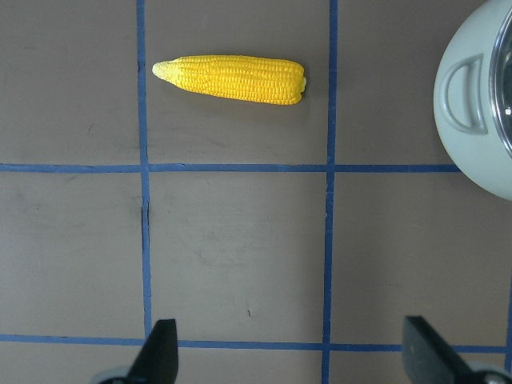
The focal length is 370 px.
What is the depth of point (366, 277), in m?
0.48
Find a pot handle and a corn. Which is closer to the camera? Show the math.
Pot handle: pixel (470, 90), depth ~ 34.0 cm
Corn: pixel (242, 78), depth ~ 42.1 cm
Compare the depths: 34.0 < 42.1
Closer: pot handle
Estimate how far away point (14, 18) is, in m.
0.47
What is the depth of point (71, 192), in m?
0.49
